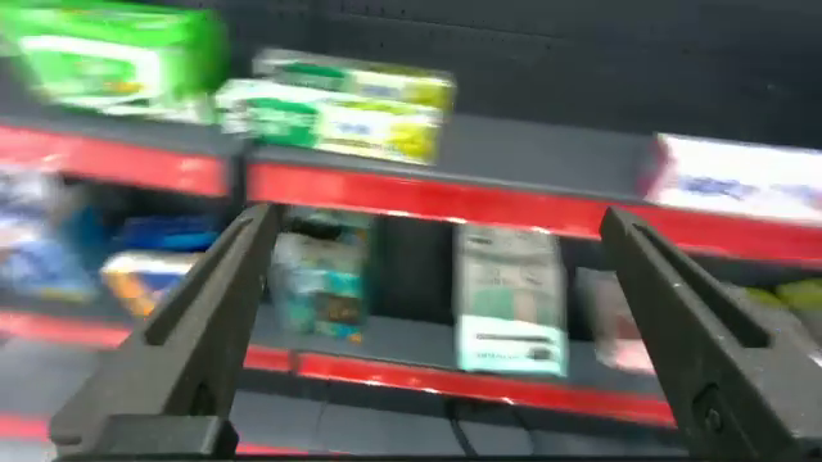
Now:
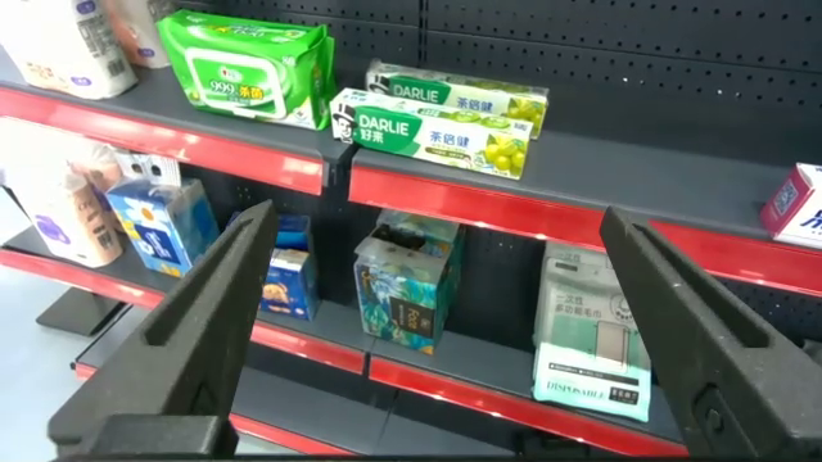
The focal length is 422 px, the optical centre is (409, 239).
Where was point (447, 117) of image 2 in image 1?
[350, 105]
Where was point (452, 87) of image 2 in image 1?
[354, 74]
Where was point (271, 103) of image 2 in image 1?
[150, 98]
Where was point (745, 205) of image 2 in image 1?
[624, 175]
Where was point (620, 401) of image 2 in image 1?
[540, 359]
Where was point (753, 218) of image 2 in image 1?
[635, 185]
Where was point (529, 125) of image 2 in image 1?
[438, 110]
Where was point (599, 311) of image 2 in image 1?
[513, 279]
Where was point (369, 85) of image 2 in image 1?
[256, 74]
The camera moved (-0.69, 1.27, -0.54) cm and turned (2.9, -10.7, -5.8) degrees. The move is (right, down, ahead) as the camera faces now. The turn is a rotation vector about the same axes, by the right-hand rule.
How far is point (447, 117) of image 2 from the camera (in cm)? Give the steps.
Same point in image 1: (350, 105)
Lens distortion: small
Corrected for the turn = (350, 105) rotated by (-2.9, 10.7, 5.8) degrees = (442, 128)
Shift in y = 128 - 117 = 11 px
Pixels from centre = 128 - 239 = -111 px
Depth = (focal length * move down - pixels from centre * move ahead) / shift = (422 * 1.27 - (-111) * (-0.54)) / 11 = (535.94 - 59.94) / 11 = 476 / 11 = 43.3 cm
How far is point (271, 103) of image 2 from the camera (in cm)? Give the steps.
Same point in image 1: (150, 98)
Lens distortion: small
Corrected for the turn = (150, 98) rotated by (-2.9, 10.7, 5.8) degrees = (264, 113)
Shift in y = 113 - 103 = 10 px
Pixels from centre = 113 - 239 = -126 px
Depth = (focal length * move down - pixels from centre * move ahead) / shift = (422 * 1.27 - (-126) * (-0.54)) / 10 = (535.94 - 68.04) / 10 = 467.9 / 10 = 46.8 cm
